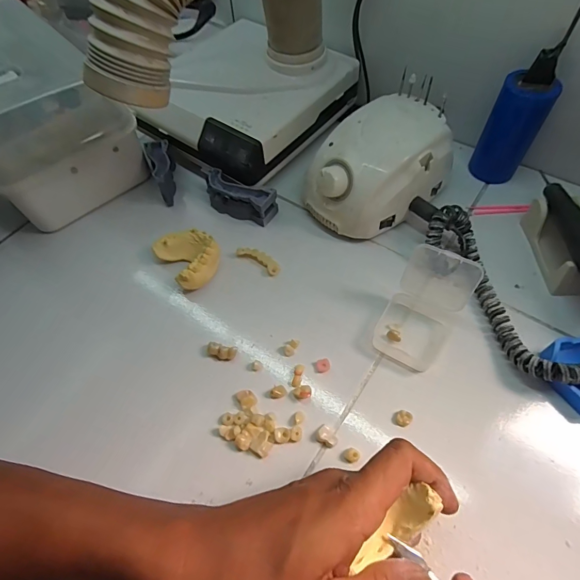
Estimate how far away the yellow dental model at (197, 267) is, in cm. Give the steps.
Edges: (166, 234), (205, 285)
Real span ≈ 6.3 cm
Span in the image = sqrt((205 - 166)^2 + (285 - 234)^2) = 64 px
Focal length ≈ 380 px
Depth = focal length * real span / span in the image = 380 * 6.3 / 64 = 37.4 cm
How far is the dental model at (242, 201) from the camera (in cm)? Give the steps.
Edges: (207, 186), (277, 211)
Real span ≈ 8.2 cm
Span in the image = sqrt((277 - 207)^2 + (211 - 186)^2) = 74 px
Depth = focal length * real span / span in the image = 380 * 8.2 / 74 = 42.1 cm
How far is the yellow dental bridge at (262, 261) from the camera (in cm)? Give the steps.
Edges: (238, 249), (278, 273)
Real span ≈ 4.7 cm
Span in the image = sqrt((278 - 238)^2 + (273 - 249)^2) = 47 px
Depth = focal length * real span / span in the image = 380 * 4.7 / 47 = 38.0 cm
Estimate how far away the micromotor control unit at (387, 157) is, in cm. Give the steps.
Edges: (312, 215), (444, 115)
Real span ≈ 17.1 cm
Span in the image = sqrt((444 - 312)^2 + (215 - 115)^2) = 166 px
Depth = focal length * real span / span in the image = 380 * 17.1 / 166 = 39.1 cm
